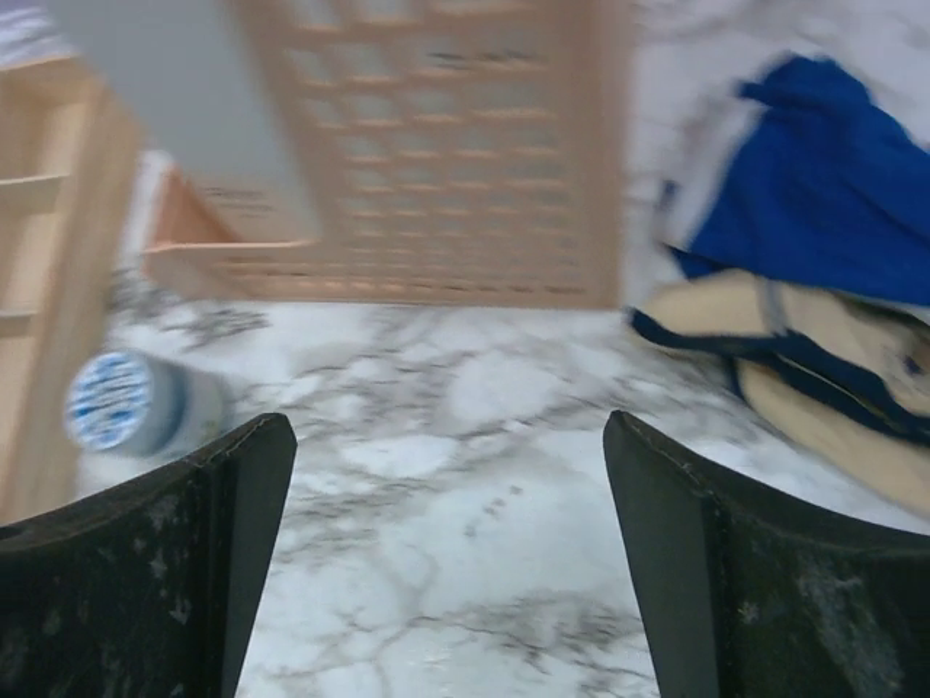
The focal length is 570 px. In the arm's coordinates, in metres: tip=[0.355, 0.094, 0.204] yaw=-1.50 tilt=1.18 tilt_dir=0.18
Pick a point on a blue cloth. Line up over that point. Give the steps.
Blue cloth: pixel (821, 204)
Spot straight below the gripper: (552, 480)
Offset right in the image ~ 0.145 m
Offset up in the image ~ 0.119 m
Image right, in the arm's axes = (cos(yaw), sin(yaw)) = (cos(-1.50), sin(-1.50)) = (0.071, -0.997)
Image up, in the arm's axes = (-sin(yaw), cos(yaw)) = (0.997, 0.071)
Move = offset right * image right + offset up * image up = 0.145 * (0.071, -0.997) + 0.119 * (0.997, 0.071) = (0.129, -0.136) m
Goal = tip + move = (0.355, 0.094) + (0.129, -0.136) = (0.484, -0.042) m
Length of the move = sqrt(0.129**2 + (-0.136)**2) = 0.187 m
Lined up before the move (within 0.02 m)? 0.187 >= 0.02, so no
